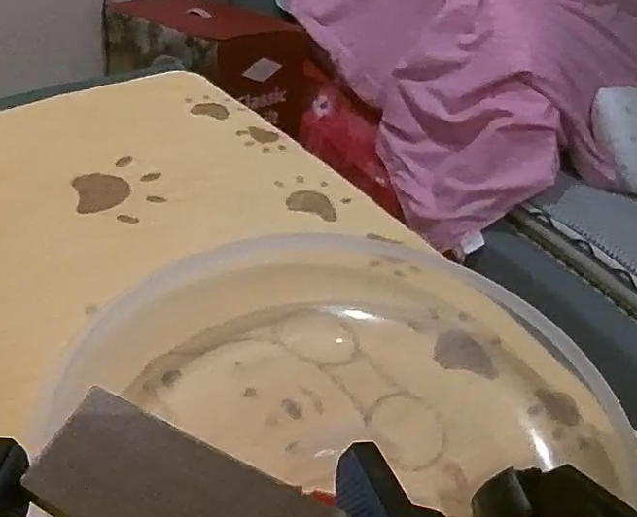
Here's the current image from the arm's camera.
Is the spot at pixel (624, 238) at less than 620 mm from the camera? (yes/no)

No.

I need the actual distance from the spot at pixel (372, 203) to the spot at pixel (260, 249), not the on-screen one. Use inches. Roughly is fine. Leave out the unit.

5

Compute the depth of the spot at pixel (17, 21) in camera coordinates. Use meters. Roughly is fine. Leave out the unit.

1.38

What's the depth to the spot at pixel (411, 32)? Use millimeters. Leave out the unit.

1197

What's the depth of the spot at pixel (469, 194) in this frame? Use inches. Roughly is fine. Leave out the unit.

46

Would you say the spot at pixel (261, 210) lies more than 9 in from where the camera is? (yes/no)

Yes.

